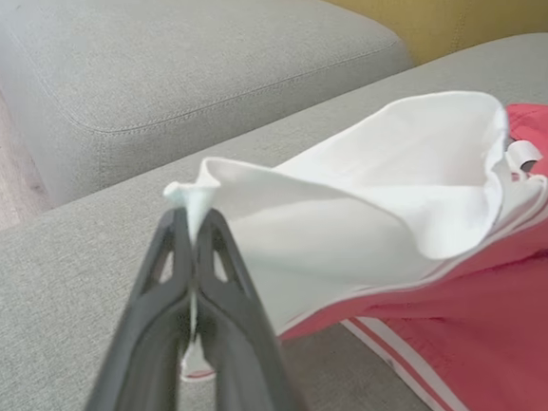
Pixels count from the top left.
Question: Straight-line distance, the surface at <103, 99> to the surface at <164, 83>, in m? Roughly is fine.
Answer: They're about 0.08 meters apart.

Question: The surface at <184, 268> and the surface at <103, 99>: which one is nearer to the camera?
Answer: Should be the surface at <184, 268>.

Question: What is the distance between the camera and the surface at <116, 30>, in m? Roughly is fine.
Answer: Close to 0.67 meters.

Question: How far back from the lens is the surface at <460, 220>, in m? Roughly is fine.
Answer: I'd say 0.13 meters.

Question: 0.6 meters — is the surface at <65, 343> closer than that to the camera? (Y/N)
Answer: Y.

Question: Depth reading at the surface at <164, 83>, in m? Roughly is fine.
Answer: It's about 0.57 meters away.

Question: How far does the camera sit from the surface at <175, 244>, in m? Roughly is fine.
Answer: Looks like 0.09 meters.

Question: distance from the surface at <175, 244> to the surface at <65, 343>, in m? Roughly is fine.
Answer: Straight line: 0.20 meters.

